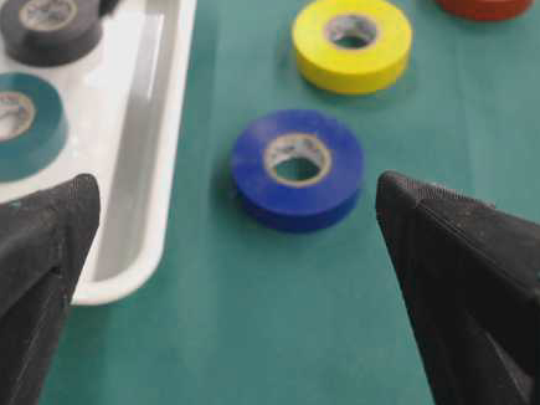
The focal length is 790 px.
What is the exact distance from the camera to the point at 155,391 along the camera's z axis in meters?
0.384

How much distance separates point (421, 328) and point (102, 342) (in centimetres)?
28.3

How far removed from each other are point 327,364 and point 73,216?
0.875 feet

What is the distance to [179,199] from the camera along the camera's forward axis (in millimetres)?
450

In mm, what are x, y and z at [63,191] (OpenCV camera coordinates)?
(-38, -2, 144)

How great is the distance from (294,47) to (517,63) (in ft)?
0.469

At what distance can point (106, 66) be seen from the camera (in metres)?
0.510

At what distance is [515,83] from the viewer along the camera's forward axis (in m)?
0.500

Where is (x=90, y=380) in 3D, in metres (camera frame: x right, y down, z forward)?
(-0.088, 0.087, 0.387)

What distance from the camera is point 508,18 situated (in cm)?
53.2

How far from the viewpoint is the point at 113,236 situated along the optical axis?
43.3cm

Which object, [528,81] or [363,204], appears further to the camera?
[528,81]

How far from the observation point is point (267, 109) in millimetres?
488

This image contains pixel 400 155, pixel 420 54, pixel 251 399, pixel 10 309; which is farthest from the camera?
pixel 420 54

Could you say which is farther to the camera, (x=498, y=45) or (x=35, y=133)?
(x=498, y=45)

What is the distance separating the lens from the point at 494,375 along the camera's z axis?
131mm

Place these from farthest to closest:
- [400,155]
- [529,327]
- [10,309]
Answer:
1. [400,155]
2. [10,309]
3. [529,327]

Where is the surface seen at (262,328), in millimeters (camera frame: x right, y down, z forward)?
(-4, 64, 404)

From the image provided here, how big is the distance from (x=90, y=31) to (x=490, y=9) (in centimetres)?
26.4

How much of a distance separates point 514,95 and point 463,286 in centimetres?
40.0

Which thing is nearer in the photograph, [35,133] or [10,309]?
[10,309]

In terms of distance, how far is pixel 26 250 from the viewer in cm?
12.1

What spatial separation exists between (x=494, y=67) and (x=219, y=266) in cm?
22.5
